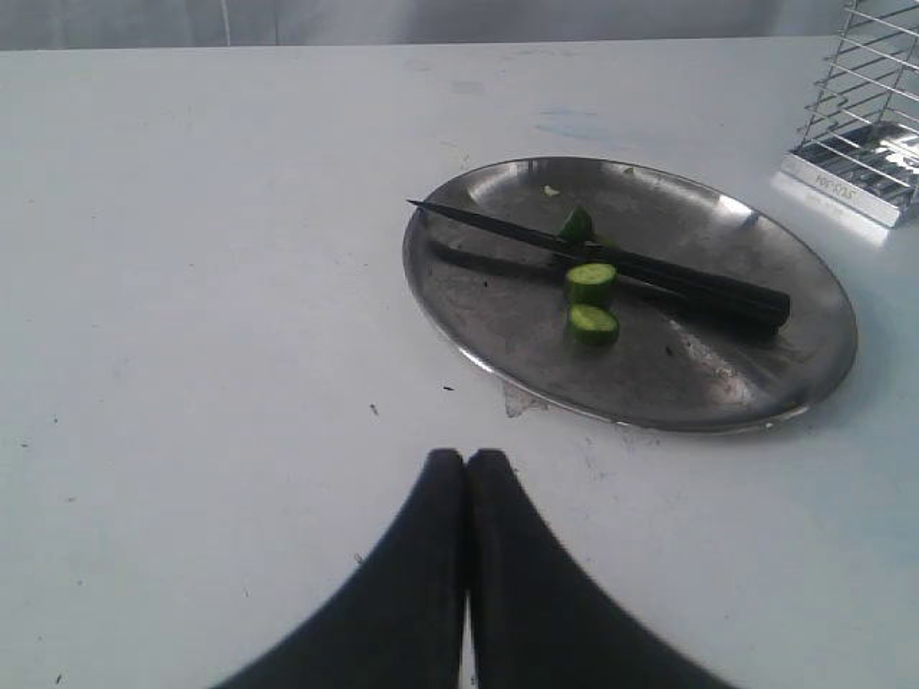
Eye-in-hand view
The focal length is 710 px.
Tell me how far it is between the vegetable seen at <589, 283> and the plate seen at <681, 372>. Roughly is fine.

about 3 inches

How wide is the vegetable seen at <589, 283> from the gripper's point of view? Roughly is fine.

about 1 inch

